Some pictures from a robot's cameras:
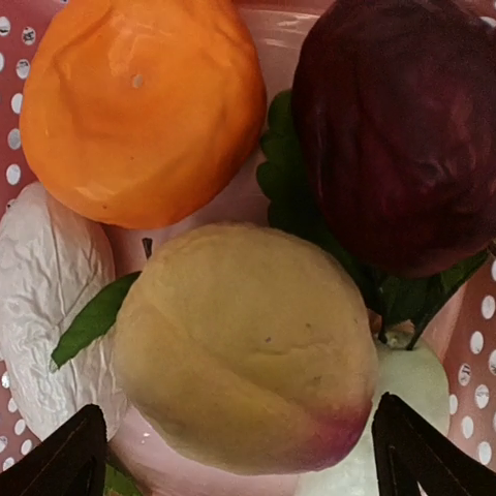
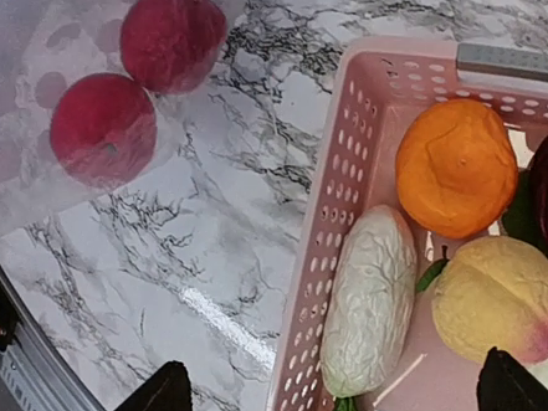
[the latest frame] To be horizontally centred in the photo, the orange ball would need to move left.
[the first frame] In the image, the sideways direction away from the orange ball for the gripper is right.
